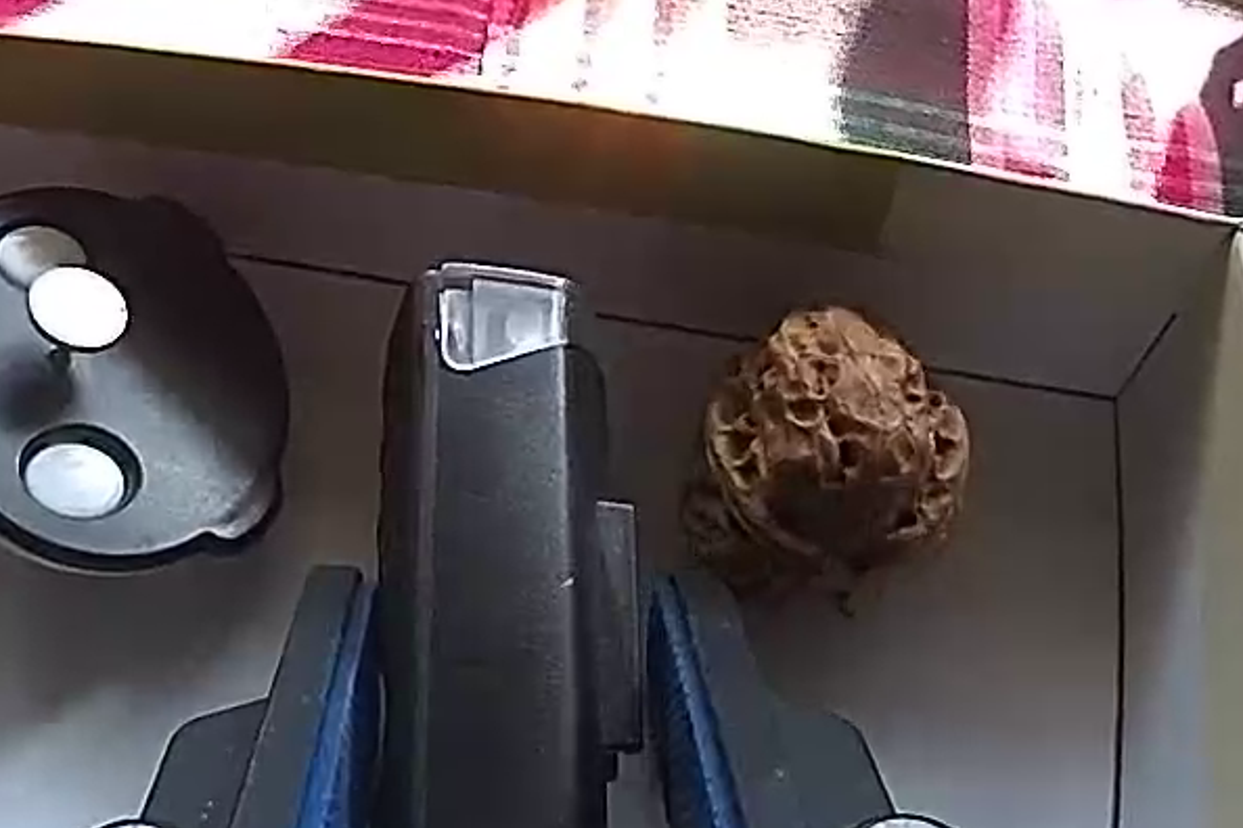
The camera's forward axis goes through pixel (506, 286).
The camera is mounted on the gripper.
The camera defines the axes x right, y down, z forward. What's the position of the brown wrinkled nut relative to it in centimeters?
(2.9, 1.4, 11.2)
